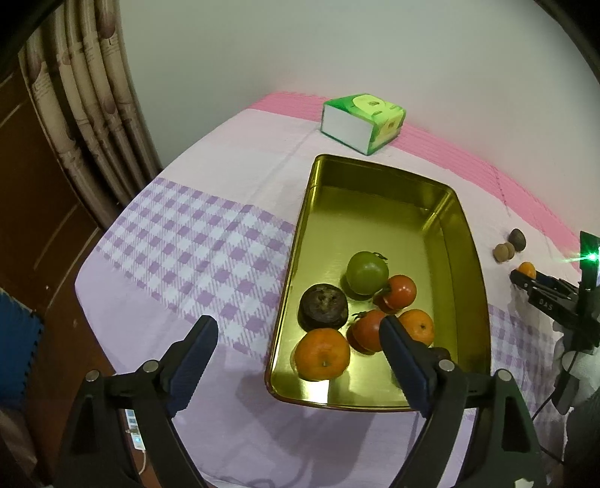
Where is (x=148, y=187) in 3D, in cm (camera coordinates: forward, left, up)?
(26.8, 21.4, 9.6)

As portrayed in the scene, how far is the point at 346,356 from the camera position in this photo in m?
0.146

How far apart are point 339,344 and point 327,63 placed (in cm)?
54.4

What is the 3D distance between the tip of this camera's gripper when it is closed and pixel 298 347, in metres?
0.036

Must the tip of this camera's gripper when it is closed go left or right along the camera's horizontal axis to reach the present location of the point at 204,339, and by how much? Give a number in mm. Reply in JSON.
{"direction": "left", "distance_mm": 41}

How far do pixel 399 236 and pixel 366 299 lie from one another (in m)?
0.089

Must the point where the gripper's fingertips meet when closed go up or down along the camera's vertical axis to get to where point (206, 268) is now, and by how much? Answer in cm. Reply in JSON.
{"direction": "up", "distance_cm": 2.3}

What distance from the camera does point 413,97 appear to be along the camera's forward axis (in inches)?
14.46

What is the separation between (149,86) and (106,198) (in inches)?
19.74

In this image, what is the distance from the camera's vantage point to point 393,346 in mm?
88

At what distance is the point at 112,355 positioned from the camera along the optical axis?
155 mm

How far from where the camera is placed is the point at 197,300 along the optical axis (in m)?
0.192

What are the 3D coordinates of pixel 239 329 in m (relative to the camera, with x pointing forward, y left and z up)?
(0.181, 0.049, -0.061)

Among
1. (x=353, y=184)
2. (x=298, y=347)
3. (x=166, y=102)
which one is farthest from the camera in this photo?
(x=166, y=102)

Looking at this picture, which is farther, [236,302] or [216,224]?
[216,224]

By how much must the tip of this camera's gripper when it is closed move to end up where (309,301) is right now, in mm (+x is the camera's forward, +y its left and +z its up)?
(44, -9, 0)

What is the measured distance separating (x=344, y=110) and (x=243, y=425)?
0.397 m

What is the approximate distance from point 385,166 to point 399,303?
15.1 centimetres

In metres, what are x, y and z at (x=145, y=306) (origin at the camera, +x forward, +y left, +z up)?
(0.186, 0.149, -0.049)

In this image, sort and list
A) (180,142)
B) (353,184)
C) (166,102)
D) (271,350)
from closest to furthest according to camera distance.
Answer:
1. (271,350)
2. (353,184)
3. (166,102)
4. (180,142)

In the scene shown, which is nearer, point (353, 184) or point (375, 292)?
point (375, 292)

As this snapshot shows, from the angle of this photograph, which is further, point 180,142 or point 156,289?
point 180,142

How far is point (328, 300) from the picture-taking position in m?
0.171

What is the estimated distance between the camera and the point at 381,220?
0.251 meters

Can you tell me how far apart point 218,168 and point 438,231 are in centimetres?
30.2

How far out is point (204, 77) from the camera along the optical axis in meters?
0.496

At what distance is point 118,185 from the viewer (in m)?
0.738
